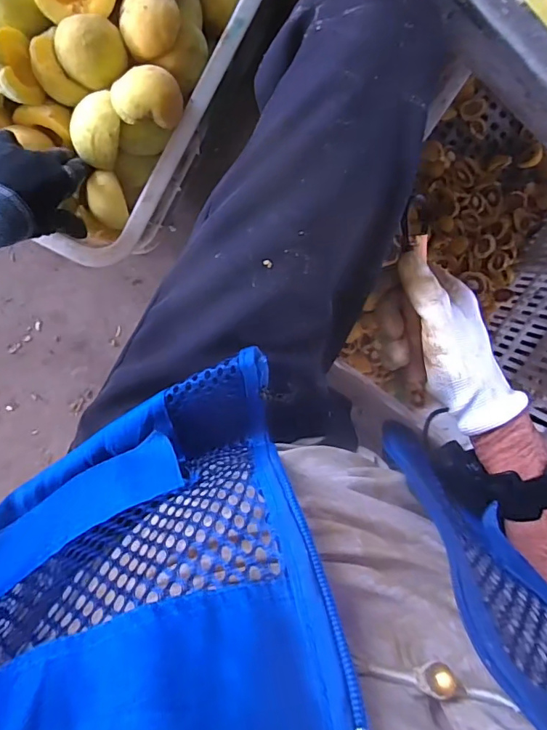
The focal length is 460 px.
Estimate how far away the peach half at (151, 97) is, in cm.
39.7
